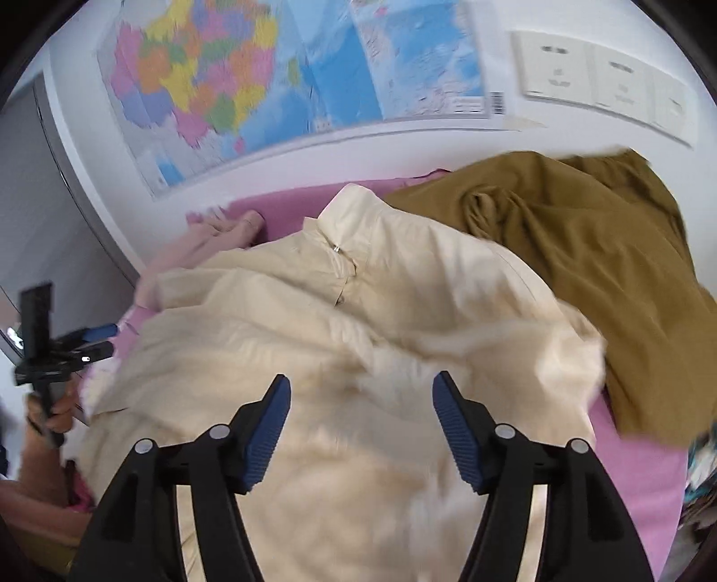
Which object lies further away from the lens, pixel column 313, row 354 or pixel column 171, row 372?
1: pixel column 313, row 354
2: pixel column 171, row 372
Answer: 2
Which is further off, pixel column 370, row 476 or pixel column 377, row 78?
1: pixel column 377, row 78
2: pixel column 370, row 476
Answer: 1
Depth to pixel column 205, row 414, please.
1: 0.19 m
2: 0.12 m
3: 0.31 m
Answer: 1
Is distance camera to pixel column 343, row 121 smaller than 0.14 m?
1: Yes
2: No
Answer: 2
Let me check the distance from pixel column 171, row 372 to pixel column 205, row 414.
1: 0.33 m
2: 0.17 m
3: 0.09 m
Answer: 3
